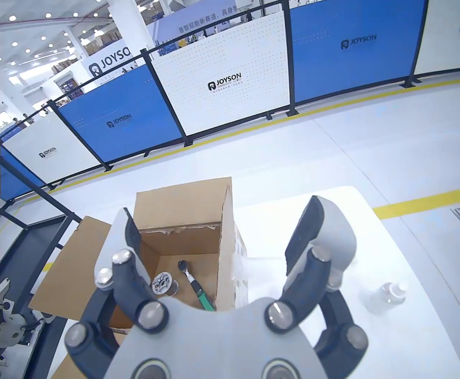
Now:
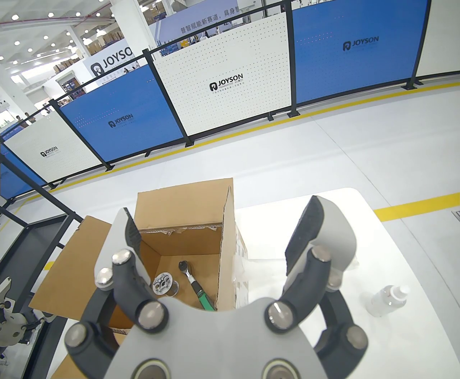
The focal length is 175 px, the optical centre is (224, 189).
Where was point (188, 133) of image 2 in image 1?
[187, 133]
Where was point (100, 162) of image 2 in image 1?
[98, 162]
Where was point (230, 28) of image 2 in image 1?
[228, 28]
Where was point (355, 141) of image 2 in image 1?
[353, 139]
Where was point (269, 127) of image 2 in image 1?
[268, 127]
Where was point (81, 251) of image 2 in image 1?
[80, 251]
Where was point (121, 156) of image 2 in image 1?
[120, 156]
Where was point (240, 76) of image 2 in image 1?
[239, 75]
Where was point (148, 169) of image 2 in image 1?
[147, 169]
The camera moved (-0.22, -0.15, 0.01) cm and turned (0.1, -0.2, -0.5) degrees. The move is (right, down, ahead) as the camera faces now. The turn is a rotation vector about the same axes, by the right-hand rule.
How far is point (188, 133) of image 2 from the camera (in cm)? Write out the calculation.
Same point in image 1: (187, 133)
Lens distortion: small
Corrected for the turn = (187, 133) rotated by (-0.1, 0.2, 0.5) degrees = (188, 133)
Disparity in x = 188 - 188 = 0 px, too small to triangulate
Depth ≈ 234.9 cm
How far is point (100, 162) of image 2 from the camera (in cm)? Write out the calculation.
Same point in image 1: (98, 162)
Lens distortion: small
Corrected for the turn = (98, 162) rotated by (-0.1, 0.2, 0.5) degrees = (99, 161)
Disparity in x = 99 - 100 = -1 px, too small to triangulate
Depth ≈ 251.4 cm
